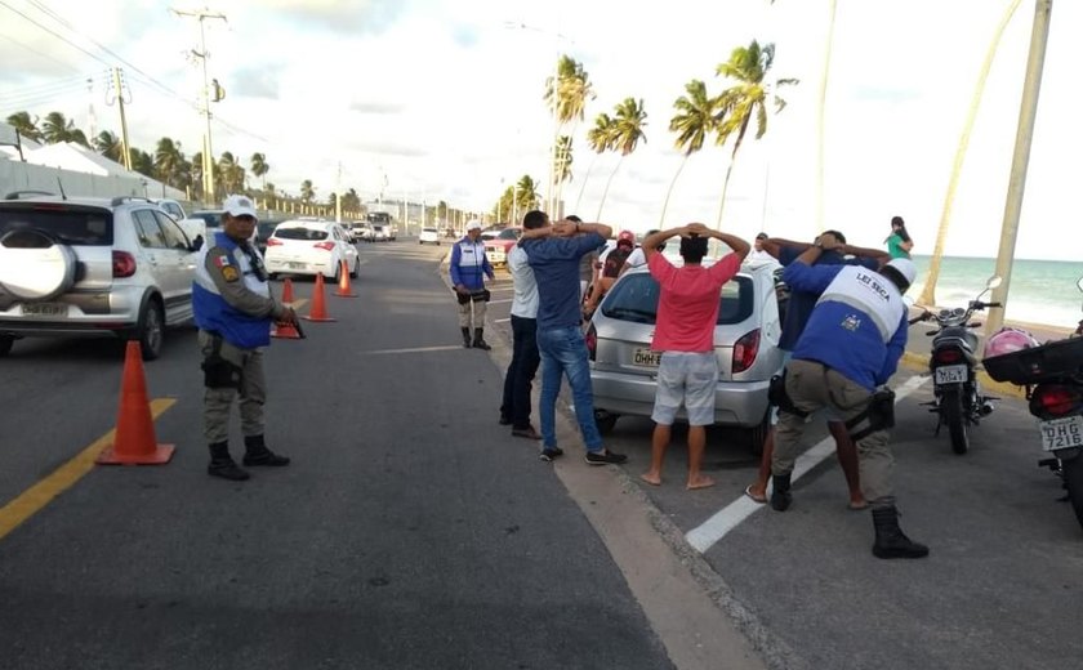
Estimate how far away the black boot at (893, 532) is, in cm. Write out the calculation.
Edges: (872, 549), (929, 549)
True size ≈ 31.9 cm
Size in the image = 929 - 872 = 57 px
Focal length ≈ 800 px
Distance = focal length · true size / size in the image = 800 · 31.9 / 57 = 447.7 cm
